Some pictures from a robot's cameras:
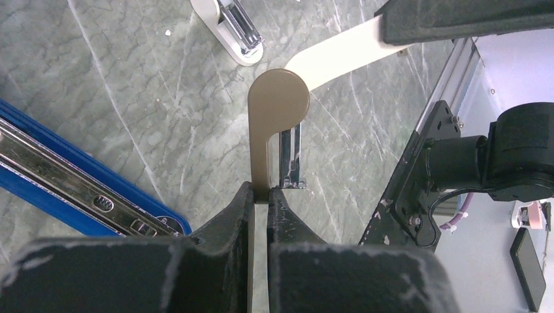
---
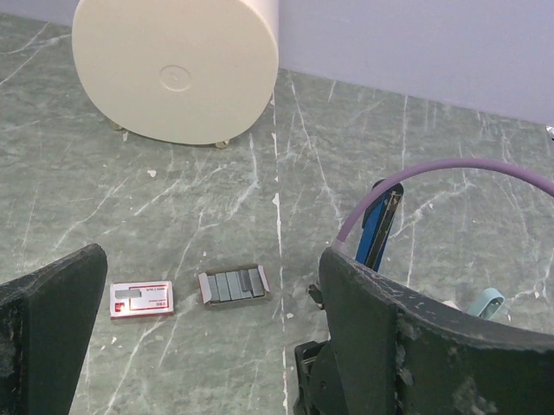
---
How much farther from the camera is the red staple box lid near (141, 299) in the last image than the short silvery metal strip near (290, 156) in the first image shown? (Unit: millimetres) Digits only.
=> 278
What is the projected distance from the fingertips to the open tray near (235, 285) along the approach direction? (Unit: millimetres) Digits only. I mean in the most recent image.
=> 134
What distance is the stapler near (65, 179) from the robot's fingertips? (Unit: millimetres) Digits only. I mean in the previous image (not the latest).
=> 94
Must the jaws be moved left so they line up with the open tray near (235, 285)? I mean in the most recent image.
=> No.
